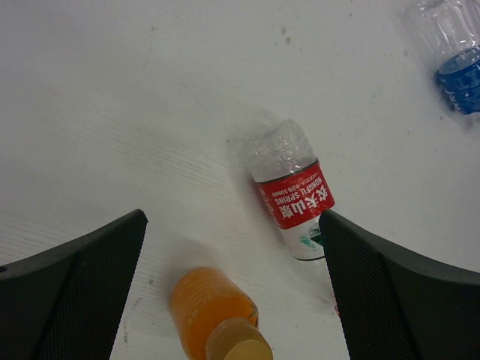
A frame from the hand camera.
Question: If you listed the objects in the order a Hebrew reader scans a line, which comes first, the short orange bottle located at (214, 307) or the red-labelled bottle located at (292, 191)?
Answer: the red-labelled bottle

Question: Starting at the red-labelled bottle located at (292, 191) and applying the offset to the short orange bottle located at (214, 307) twice, on which side of the short orange bottle located at (214, 307) do you land, right or left?
Answer: left

